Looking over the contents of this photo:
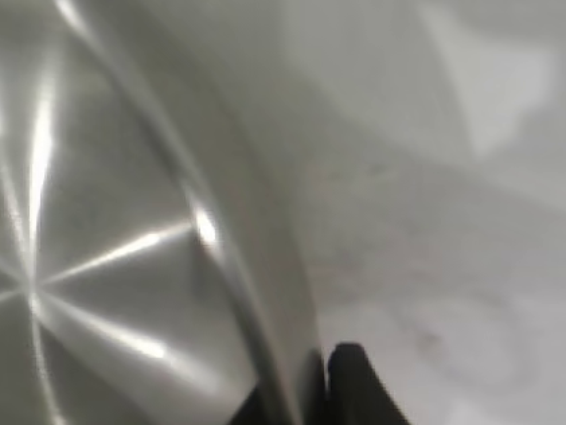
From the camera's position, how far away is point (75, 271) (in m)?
0.169

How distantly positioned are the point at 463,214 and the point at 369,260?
0.030m

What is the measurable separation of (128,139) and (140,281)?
34mm

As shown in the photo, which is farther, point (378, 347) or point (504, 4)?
point (378, 347)

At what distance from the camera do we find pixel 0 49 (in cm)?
16.6

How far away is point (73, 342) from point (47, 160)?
44 millimetres

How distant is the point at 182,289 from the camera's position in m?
0.167

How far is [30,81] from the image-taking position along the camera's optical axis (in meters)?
0.165

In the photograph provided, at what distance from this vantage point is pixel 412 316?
189 mm

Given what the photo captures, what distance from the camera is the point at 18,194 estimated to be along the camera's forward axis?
17.0 cm

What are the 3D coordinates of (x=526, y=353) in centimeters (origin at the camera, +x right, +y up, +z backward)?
(6.3, -3.7, -17.7)

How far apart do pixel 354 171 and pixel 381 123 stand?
15mm

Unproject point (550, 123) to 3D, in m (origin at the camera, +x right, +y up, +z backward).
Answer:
(0.064, 0.021, -0.161)

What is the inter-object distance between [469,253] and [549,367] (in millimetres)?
36

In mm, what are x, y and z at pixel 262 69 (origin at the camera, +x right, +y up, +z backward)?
(-5, 38, -184)

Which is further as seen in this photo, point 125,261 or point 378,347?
point 378,347

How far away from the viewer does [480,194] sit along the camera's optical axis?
0.565 ft

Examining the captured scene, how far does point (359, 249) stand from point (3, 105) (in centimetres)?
9.6

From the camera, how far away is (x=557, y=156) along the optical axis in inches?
6.37

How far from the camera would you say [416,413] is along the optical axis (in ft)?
0.640
